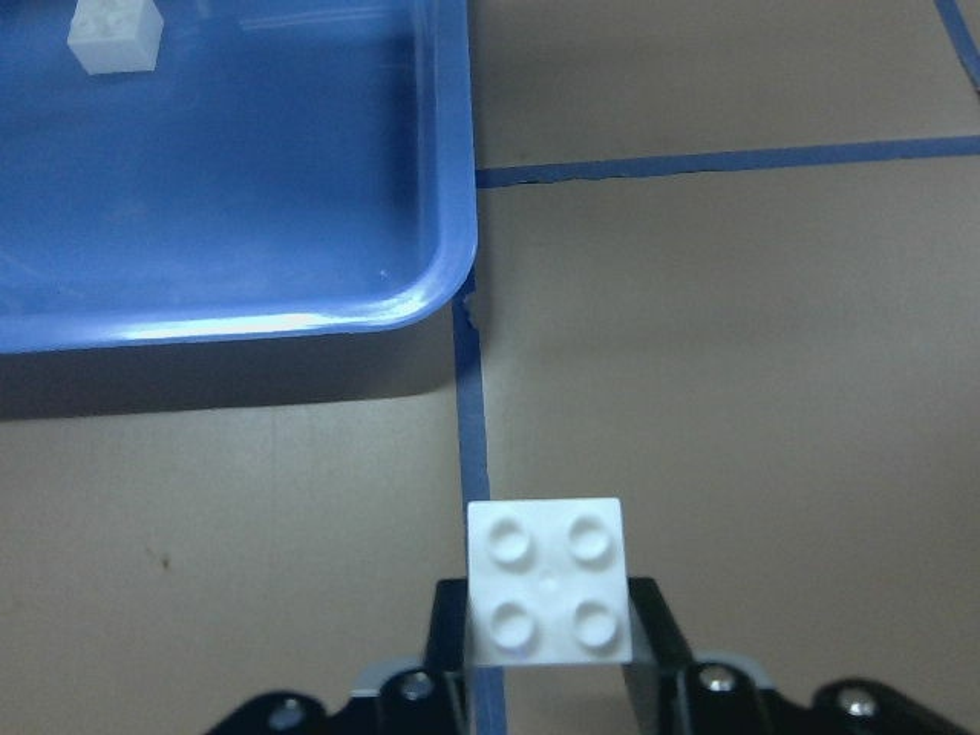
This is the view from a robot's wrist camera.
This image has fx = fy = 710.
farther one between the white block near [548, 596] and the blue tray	blue tray
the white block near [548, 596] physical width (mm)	31
